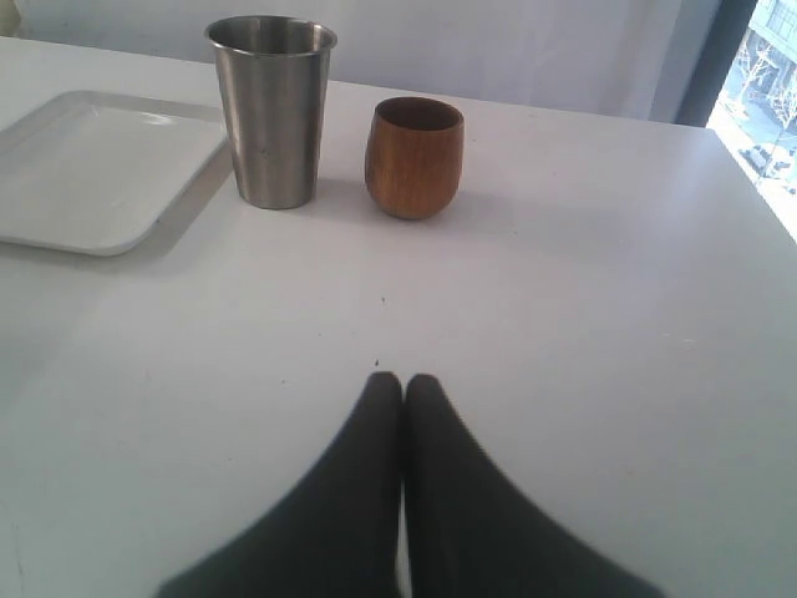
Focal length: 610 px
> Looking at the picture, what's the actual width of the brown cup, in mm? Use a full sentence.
Edge to edge, the brown cup spans 74 mm.
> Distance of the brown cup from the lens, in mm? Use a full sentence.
Looking through the camera, the brown cup is about 446 mm away.
